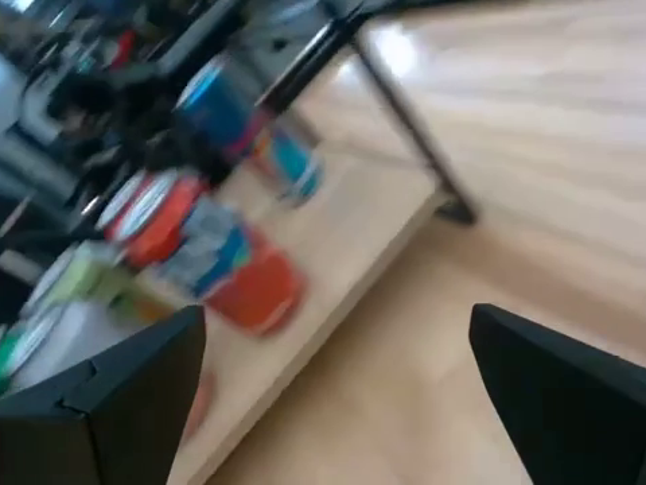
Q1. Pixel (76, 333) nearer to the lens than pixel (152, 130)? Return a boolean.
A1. true

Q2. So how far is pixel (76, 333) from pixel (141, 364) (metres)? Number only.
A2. 0.22

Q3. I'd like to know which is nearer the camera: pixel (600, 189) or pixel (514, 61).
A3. pixel (600, 189)

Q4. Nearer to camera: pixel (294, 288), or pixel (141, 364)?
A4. pixel (141, 364)

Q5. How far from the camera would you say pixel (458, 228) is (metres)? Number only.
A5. 0.32

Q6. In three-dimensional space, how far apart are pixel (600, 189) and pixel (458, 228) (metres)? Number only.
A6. 0.09

